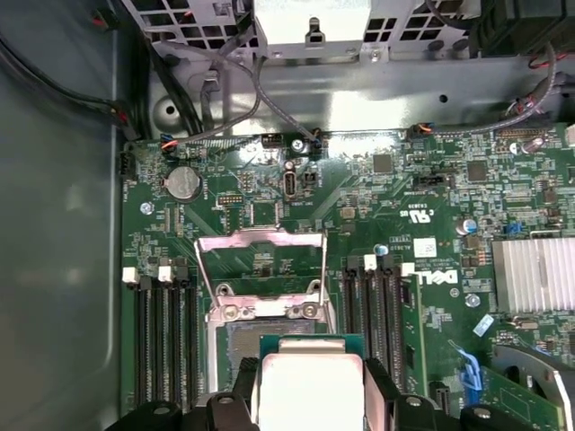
distance camera the spot at (84, 416)
1) 179 mm 2) 101 mm
1

the camera and the motherboard at pixel (395, 189) more than 150 mm apart?
1) No 2) Yes
2

does the spot at (330, 126) sit closer to the lens than the spot at (104, 305) does
1) Yes 2) No
2

In this image, which is closer: the spot at (280, 166) or the spot at (28, 167)?
1) the spot at (28, 167) 2) the spot at (280, 166)
1

Looking at this photo, what's the depth of the cpu cover at pixel (261, 256)?
1) 104 mm 2) 24 mm 3) 50 mm 4) 216 mm
4

